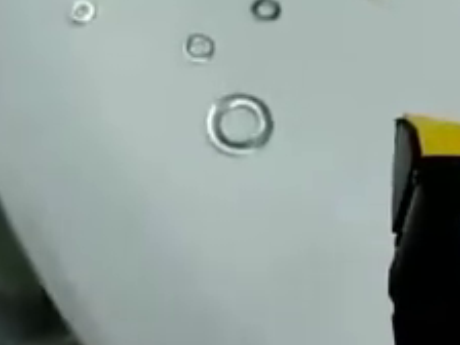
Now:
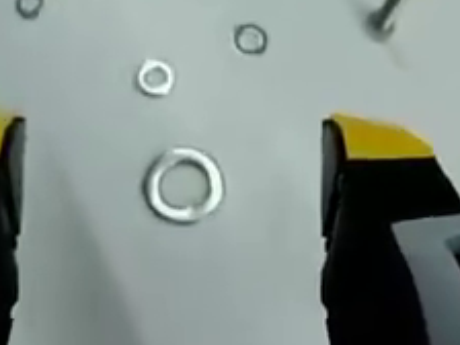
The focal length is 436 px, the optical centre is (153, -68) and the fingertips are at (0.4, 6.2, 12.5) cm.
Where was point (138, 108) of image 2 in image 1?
[190, 73]
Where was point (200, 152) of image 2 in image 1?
[246, 97]
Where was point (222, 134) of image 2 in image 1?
[261, 81]
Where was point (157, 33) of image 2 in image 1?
[191, 17]
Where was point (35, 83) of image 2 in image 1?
[97, 72]
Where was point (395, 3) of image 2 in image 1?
out of view
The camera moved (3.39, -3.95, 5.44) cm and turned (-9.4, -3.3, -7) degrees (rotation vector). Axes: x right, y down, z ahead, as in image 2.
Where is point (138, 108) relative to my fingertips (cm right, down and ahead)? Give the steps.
In image 1: (190, 73)
Lens distortion: noticeable, but triangulation still works here
With the camera's turn undone = (190, 73) rotated by (9.4, 3.3, 7) degrees = (201, 3)
Parallax in y = 3 - 108 = -105 px
Pixels from centre = 3 - (-68) = 71 px
Depth = (focal length * move down - pixels from centre * move ahead) / parallax = (436 * (-3.95) - 71 * 5.44) / (-105) = (-1722.2 - 386.24) / (-105) = -2108.44 / (-105) = 20.1 cm
Right of the camera ≈ -0.7 cm
Down from the camera ≈ 8.6 cm
Offset = (right, down, depth) - fingertips = (-0.7, 8.6, 20.1) - (0.4, 6.2, 12.5) = (-1.1, 2.4, 7.6) cm
Between the fingers? no
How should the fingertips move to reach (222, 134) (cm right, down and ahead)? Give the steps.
In image 1: (261, 81)
Lens distortion: noticeable, but triangulation still works here
With the camera's turn undone = (261, 81) rotated by (9.4, 3.3, 7) degrees = (268, 19)
Parallax in y = 19 - 134 = -115 px
Pixels from centre = 19 - (-68) = 87 px
Depth = (focal length * move down - pixels from centre * move ahead) / parallax = (436 * (-3.95) - 87 * 5.44) / (-115) = (-1722.2 - 473.28) / (-115) = -2195.48 / (-115) = 19.1 cm
Right of the camera ≈ 3.3 cm
Down from the camera ≈ 9.7 cm
Offset = (right, down, depth) - fingertips = (3.3, 9.7, 19.1) - (0.4, 6.2, 12.5) = (2.9, 3.5, 6.6) cm
Between the fingers? no
